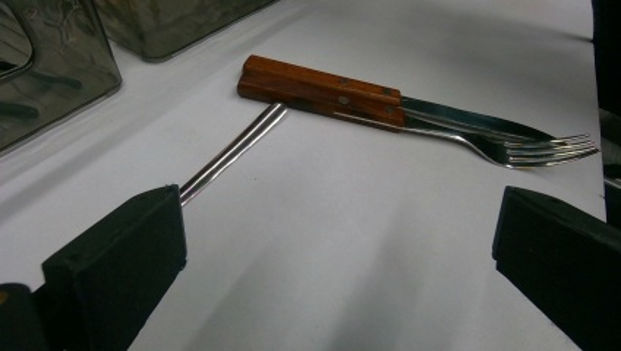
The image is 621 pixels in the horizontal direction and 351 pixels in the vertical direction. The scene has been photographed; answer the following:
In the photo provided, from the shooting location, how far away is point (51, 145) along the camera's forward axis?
146mm

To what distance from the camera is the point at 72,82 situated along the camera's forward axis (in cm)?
15.1

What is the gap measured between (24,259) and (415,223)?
0.509 feet

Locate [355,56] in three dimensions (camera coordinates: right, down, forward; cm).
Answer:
(3.4, -8.7, 23.2)

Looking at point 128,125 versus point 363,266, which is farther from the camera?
point 128,125

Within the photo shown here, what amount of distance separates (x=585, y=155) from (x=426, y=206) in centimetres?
10.2

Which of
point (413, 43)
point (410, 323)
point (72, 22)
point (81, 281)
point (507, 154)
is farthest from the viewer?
point (413, 43)

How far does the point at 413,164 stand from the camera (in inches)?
6.70

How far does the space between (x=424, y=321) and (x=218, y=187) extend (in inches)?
3.96

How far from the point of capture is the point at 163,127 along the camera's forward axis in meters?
0.162

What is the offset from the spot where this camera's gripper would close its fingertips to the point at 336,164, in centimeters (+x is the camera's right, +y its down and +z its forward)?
(0.3, -1.2, 5.0)

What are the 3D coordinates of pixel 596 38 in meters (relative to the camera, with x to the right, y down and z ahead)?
(0.282, -0.133, 0.309)

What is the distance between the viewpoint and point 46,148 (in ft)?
0.472

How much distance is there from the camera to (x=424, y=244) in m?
0.139

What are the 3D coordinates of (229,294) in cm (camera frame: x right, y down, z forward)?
(-2.9, 4.4, 11.5)

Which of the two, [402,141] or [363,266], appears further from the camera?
[402,141]

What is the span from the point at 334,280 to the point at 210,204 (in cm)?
6.2

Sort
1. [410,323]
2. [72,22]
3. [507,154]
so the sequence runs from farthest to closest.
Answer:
[507,154], [72,22], [410,323]

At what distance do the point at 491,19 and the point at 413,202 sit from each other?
0.871 feet

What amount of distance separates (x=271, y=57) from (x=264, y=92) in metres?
0.047

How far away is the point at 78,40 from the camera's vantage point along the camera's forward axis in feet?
0.475

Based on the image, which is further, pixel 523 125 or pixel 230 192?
pixel 523 125

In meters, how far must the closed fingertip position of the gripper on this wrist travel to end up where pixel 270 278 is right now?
0.042

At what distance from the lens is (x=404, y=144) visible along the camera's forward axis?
179 mm

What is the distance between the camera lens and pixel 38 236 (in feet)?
0.390

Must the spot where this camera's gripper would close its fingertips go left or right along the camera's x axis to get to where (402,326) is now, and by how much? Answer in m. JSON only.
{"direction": "right", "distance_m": 0.024}

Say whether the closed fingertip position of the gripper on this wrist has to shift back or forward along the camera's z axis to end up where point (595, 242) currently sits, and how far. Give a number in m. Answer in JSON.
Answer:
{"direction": "back", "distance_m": 0.052}
